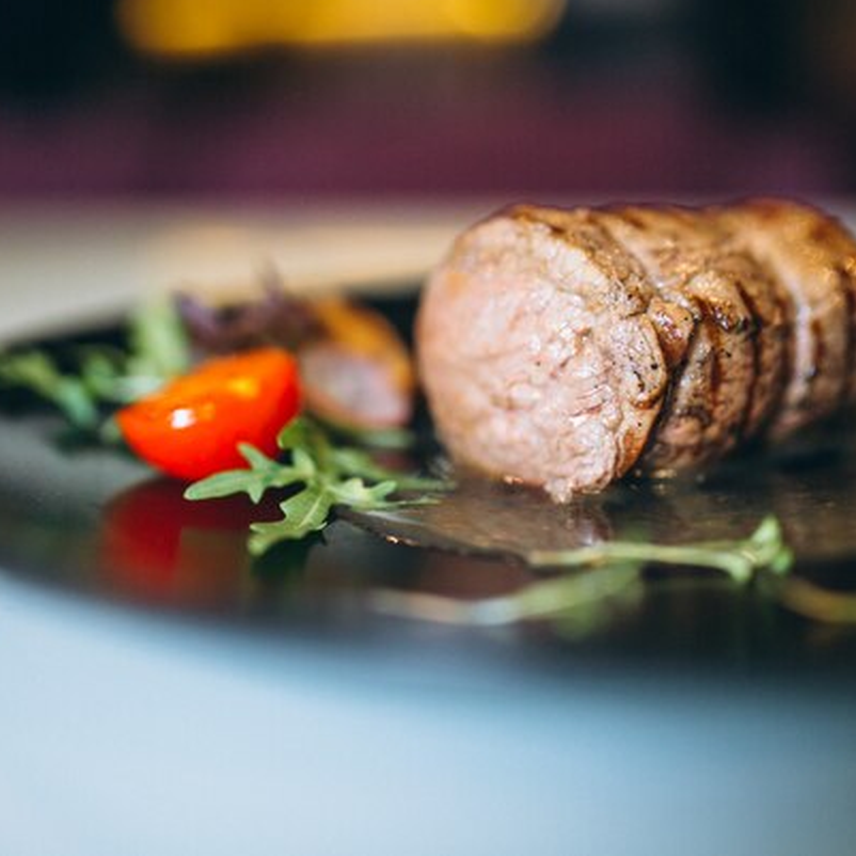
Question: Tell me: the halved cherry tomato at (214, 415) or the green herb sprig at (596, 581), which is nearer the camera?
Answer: the green herb sprig

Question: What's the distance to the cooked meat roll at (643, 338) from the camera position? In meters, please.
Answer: 0.323m

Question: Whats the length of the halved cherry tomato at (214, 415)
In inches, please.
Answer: 1.3in

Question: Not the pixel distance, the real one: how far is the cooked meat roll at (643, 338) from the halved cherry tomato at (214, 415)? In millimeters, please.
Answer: 77mm

